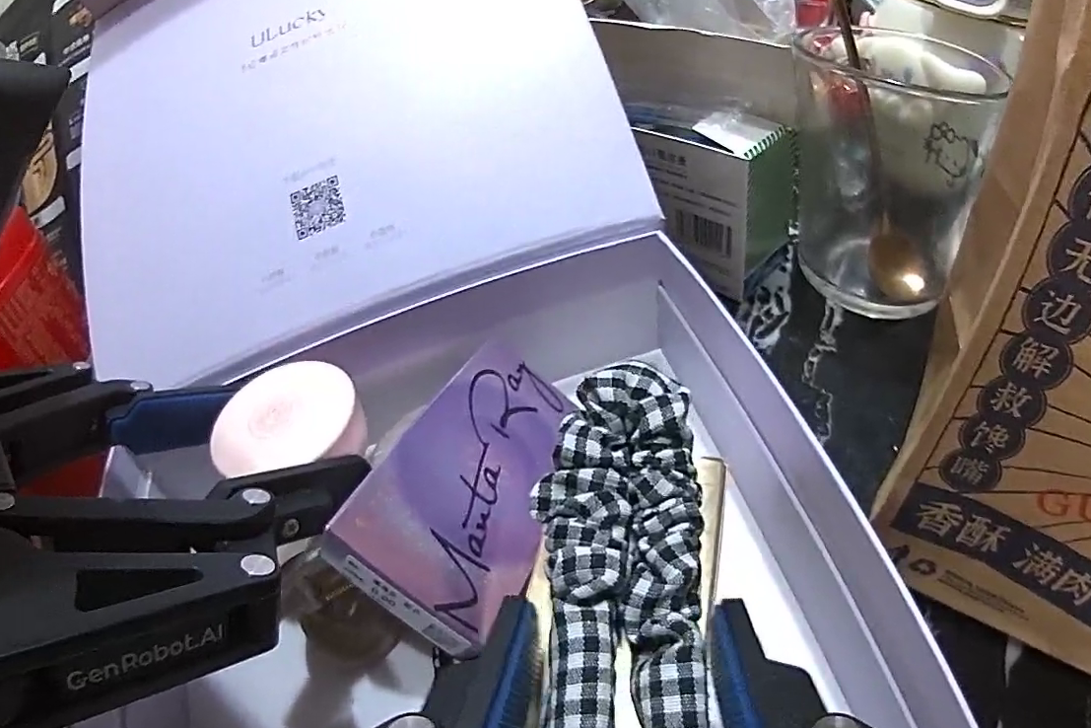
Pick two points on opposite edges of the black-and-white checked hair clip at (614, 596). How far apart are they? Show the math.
Physical size: about 2.9 cm
Opposite edges: (551, 600), (699, 593)
Size in pixels = sqrt((699 - 551)^2 + (600 - 593)^2) = 148 px
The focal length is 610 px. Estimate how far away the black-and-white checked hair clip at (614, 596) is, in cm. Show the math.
Distance = focal length * physical size / size in pixels = 610 * 2.9 / 148 = 12.0 cm
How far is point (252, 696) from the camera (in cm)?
16.7
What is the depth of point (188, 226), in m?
0.170
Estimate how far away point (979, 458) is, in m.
0.120
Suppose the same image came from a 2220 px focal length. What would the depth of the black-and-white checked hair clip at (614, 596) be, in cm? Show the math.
Distance = focal length * physical size / size in pixels = 2220 * 2.9 / 148 = 43.5 cm
